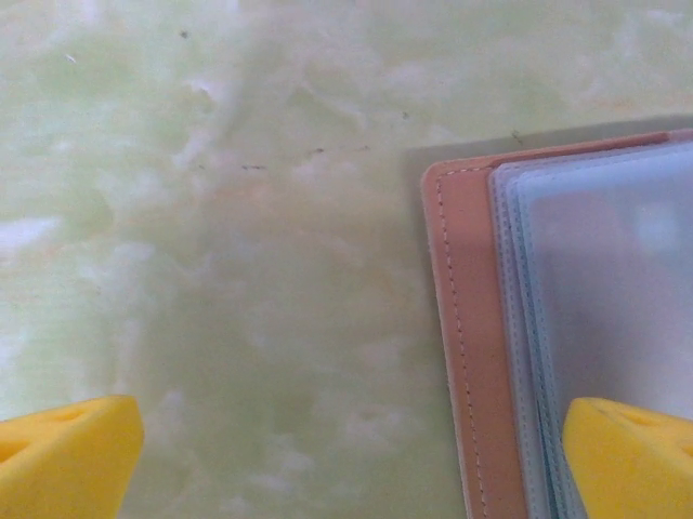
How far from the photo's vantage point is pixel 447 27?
110mm

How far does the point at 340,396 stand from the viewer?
10.4cm

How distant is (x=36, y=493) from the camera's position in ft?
0.208

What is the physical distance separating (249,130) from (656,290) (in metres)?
0.104

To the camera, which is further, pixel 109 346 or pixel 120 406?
pixel 109 346

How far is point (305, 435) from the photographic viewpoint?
0.340ft

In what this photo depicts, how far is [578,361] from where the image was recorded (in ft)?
0.322

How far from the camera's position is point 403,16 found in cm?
11.1

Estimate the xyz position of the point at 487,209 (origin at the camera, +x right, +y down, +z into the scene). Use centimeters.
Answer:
(3.3, -1.2, 10.1)

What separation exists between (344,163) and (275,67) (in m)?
0.031

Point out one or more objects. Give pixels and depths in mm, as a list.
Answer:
- small pinkish-tan leather-like card holder [466,357]: 104 mm

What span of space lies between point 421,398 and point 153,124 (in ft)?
0.318

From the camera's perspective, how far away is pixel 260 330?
0.105m

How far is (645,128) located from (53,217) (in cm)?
15.3

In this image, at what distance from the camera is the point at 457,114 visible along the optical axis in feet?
0.357

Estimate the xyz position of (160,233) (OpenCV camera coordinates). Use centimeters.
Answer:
(-4.7, -0.7, 10.7)

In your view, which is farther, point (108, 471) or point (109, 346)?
point (109, 346)

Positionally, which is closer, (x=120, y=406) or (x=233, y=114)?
(x=120, y=406)
